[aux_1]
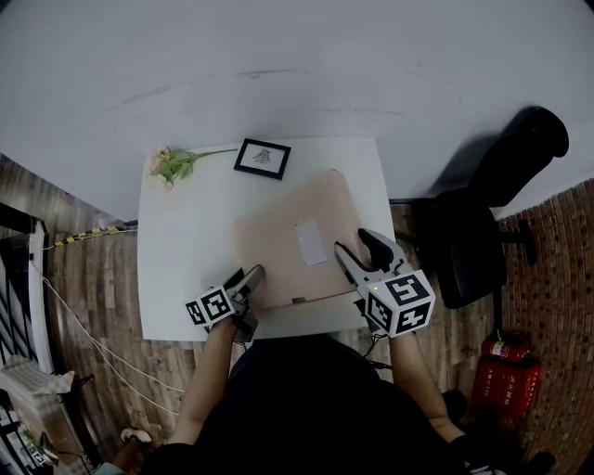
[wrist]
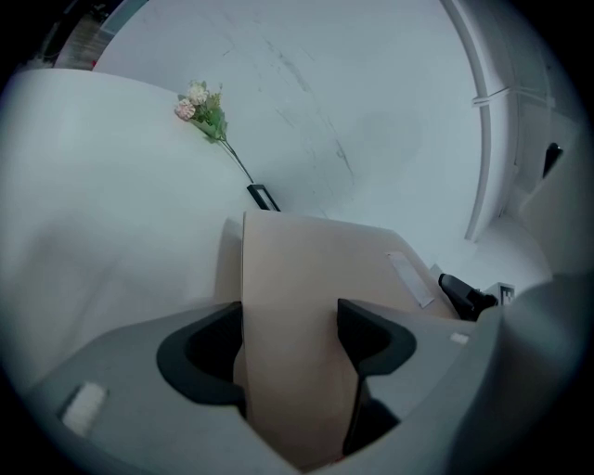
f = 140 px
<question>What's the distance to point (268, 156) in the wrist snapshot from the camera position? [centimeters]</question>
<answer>38.4</answer>
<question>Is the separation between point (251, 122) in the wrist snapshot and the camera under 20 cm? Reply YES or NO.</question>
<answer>NO.</answer>
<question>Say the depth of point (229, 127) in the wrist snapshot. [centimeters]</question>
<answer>31.8</answer>
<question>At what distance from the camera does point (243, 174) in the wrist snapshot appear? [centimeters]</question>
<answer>36.3</answer>
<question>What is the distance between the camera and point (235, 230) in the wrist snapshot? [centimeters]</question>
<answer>20.7</answer>
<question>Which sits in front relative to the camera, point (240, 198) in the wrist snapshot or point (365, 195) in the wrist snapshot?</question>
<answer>point (240, 198) in the wrist snapshot</answer>
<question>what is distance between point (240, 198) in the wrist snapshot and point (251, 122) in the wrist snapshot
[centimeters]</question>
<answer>24.5</answer>
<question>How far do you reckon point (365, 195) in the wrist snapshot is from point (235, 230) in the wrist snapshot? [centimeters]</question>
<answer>49.7</answer>
